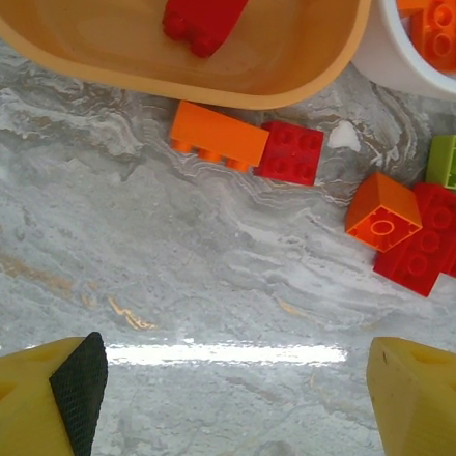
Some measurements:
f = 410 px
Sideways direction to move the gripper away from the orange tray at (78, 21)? right
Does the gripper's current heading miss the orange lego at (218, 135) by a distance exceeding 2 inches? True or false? false
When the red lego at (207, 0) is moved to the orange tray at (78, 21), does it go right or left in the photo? left
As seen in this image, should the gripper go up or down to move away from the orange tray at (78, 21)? down
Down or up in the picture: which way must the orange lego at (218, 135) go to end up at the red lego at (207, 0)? up
